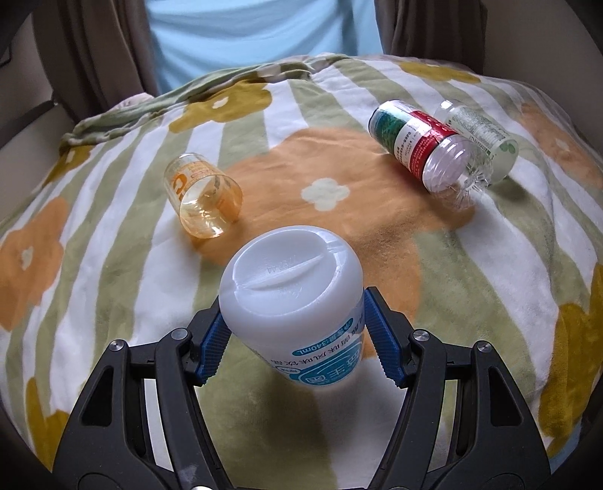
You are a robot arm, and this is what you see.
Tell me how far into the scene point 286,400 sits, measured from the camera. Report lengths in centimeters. ~10.7 centimeters
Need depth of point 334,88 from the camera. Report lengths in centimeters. ~41.9 centimeters
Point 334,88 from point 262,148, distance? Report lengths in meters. ~0.255 meters
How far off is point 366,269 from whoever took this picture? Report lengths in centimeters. ~15.6 centimeters
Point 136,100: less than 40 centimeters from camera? no
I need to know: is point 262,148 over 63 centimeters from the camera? no
